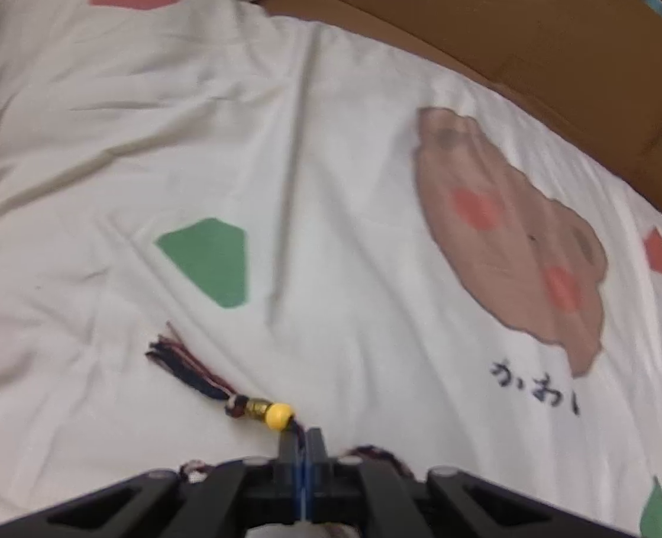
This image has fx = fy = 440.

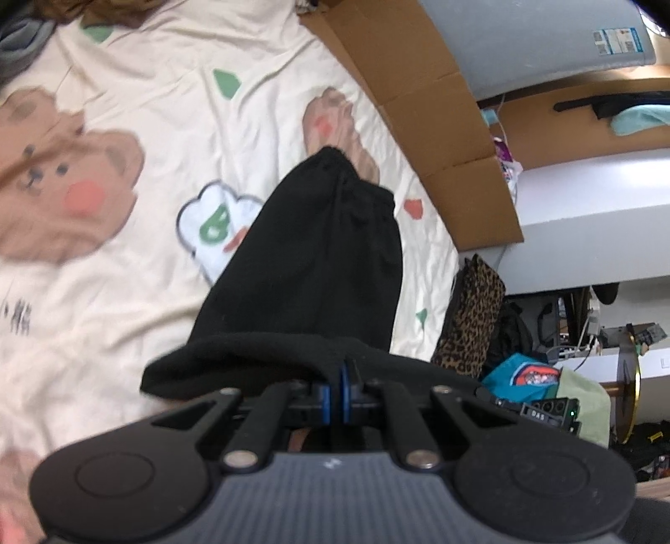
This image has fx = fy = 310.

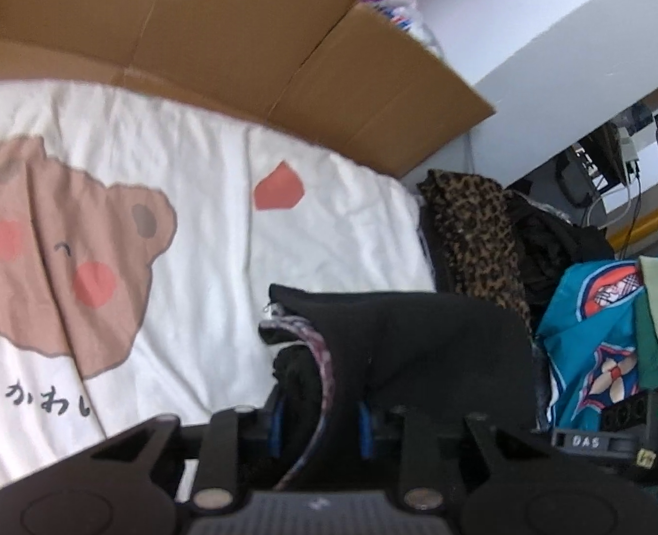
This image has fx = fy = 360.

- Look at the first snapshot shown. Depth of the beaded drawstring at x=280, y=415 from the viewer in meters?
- 0.149 metres
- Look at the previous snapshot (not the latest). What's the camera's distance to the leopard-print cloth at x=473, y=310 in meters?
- 0.659 metres
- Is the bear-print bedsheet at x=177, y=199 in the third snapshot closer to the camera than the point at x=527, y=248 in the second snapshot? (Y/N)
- Y
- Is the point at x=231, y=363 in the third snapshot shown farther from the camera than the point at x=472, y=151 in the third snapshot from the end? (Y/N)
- N
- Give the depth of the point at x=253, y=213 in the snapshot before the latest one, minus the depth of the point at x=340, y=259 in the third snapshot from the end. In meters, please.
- 0.110 metres
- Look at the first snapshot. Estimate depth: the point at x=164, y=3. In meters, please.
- 0.270 metres
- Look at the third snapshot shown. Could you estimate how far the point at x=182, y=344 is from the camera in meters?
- 0.251 metres
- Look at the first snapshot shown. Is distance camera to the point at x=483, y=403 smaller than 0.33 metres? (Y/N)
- Y
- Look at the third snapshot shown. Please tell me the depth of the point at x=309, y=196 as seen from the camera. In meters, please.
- 0.413 metres
